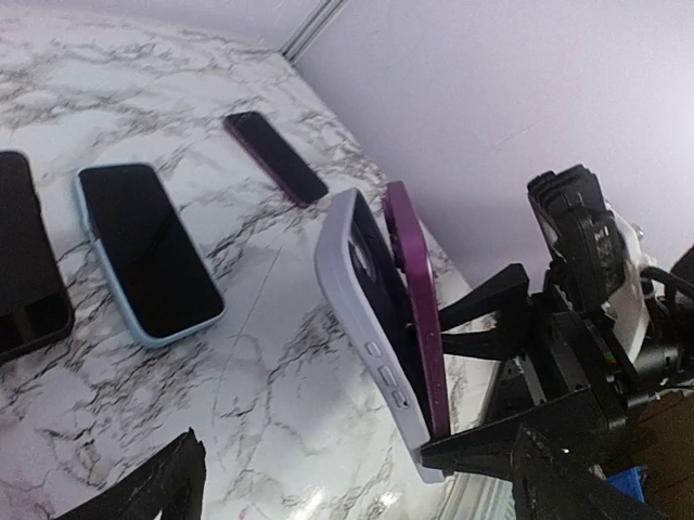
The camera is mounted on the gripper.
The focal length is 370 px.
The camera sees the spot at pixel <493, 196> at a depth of 619 mm.
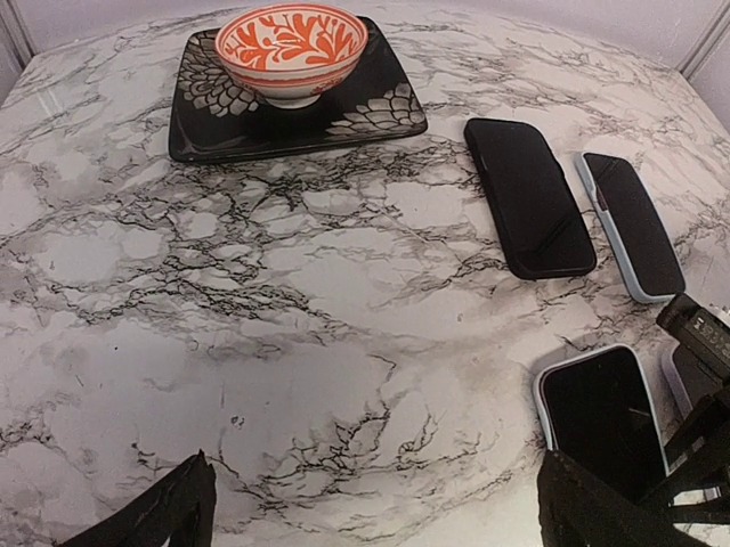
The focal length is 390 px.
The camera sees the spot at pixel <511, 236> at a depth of 252 mm.
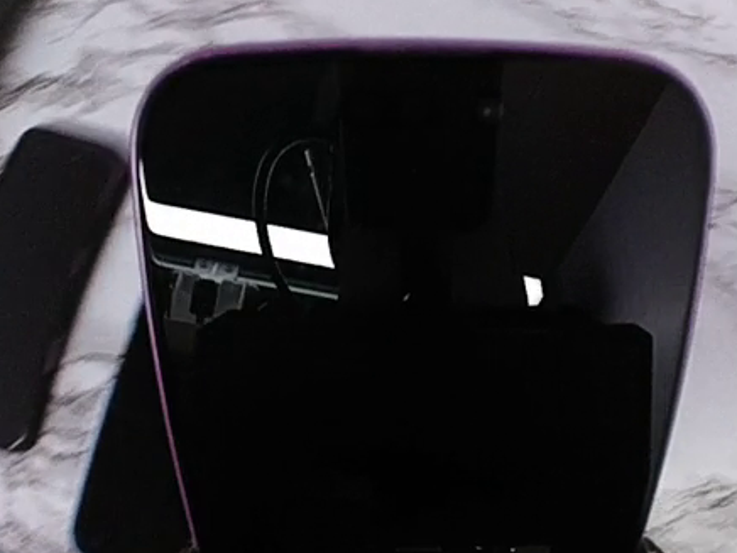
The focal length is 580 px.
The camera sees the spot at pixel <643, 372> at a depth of 82 mm.
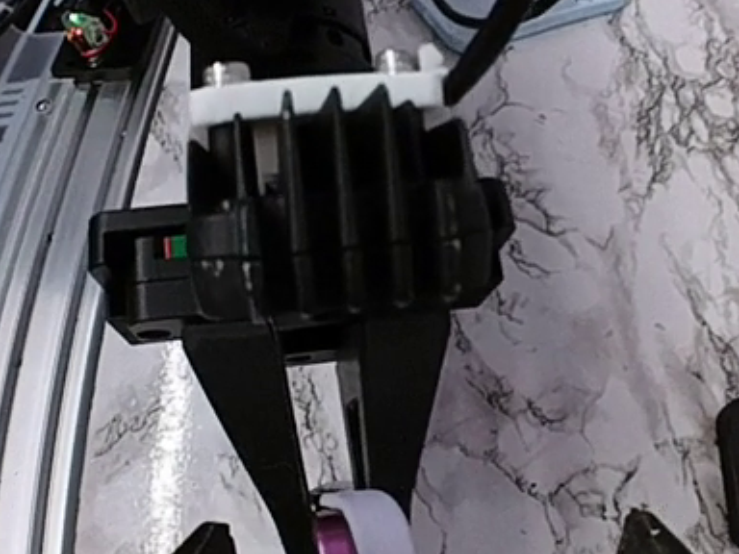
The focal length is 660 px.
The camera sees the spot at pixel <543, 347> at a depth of 307 mm.
